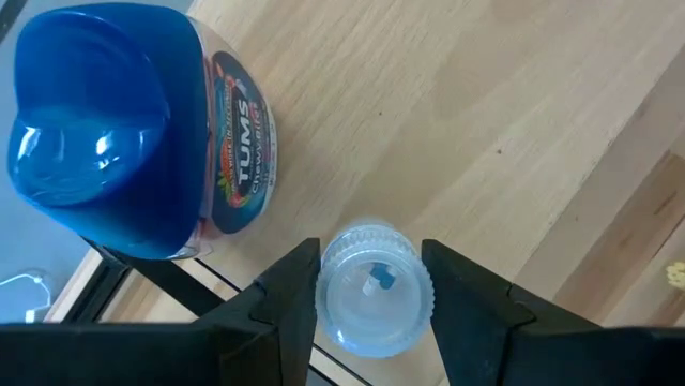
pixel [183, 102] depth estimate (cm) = 8.1
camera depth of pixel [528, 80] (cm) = 15.1
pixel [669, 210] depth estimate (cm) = 28.4
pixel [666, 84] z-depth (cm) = 28.2
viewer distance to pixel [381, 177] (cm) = 15.7
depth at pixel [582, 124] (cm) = 14.9
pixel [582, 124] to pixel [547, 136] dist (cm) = 1.6
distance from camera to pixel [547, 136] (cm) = 15.1
